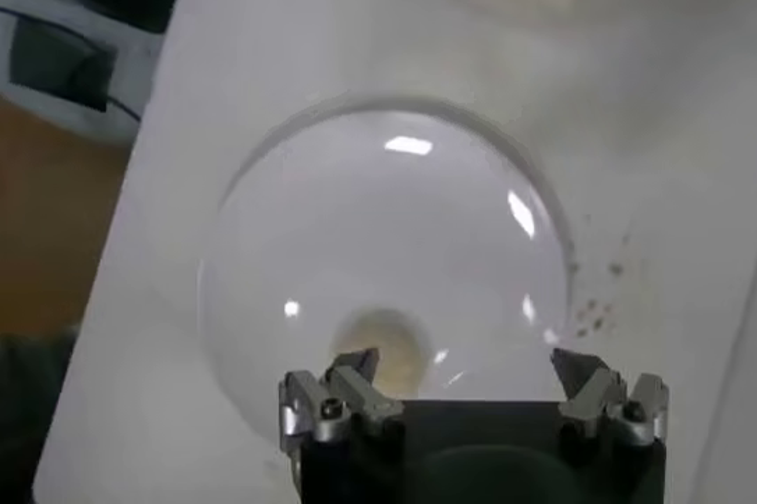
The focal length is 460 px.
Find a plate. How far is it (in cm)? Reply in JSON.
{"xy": [329, 230], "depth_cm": 40.0}
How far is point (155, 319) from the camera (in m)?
0.39
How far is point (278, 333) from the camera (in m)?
0.40
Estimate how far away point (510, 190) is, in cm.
41.6
